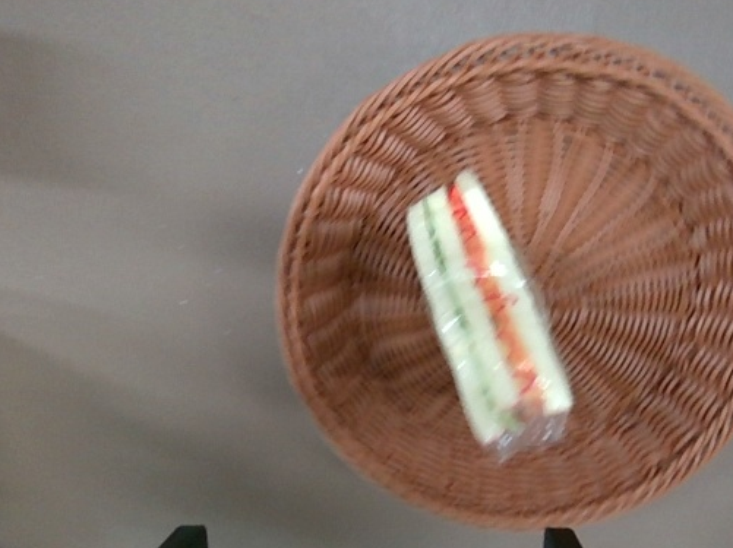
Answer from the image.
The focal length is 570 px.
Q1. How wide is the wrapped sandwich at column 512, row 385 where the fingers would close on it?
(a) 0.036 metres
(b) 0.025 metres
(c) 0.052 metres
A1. c

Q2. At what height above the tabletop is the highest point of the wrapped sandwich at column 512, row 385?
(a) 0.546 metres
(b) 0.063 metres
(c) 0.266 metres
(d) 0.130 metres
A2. d

